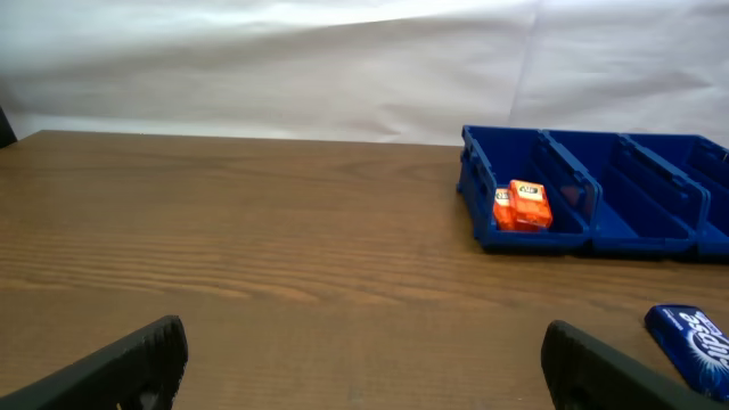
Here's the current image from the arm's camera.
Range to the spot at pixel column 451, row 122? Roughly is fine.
About 564 mm.
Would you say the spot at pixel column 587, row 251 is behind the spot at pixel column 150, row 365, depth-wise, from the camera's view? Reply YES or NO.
YES.
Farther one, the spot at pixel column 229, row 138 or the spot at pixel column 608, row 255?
The spot at pixel column 229, row 138.
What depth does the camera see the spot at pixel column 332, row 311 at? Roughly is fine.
About 312 mm.
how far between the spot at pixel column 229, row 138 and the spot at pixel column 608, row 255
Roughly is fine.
About 543 mm.
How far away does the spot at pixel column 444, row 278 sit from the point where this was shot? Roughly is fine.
About 347 mm.
